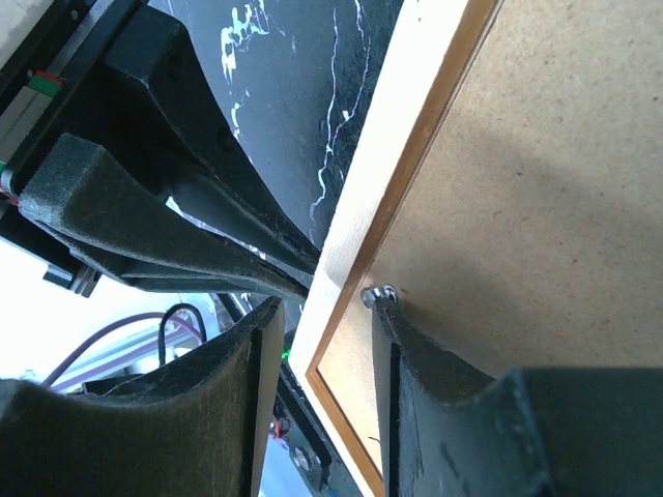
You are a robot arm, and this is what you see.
[request] Guess how far the point at (148, 92) is from the lens.
[reply] 120 mm
[request] How much distance lies between the point at (650, 320) and the point at (118, 257), point to point?
[reply] 162 mm
[request] In the actual world, the point at (322, 54) is how far from the point at (97, 130)?
[reply] 74 mm
